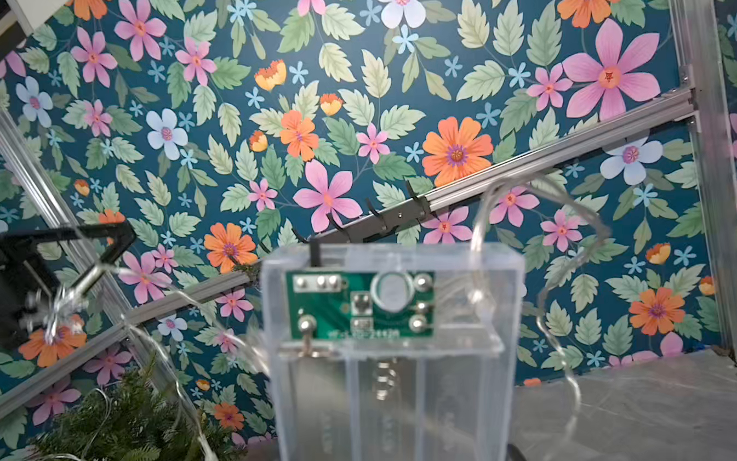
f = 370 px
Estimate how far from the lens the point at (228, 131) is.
69.9 cm
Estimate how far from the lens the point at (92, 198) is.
83.5 cm
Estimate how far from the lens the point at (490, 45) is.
53.7 cm
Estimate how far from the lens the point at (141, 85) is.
71.9 cm
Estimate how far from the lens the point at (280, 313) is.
7.0 cm
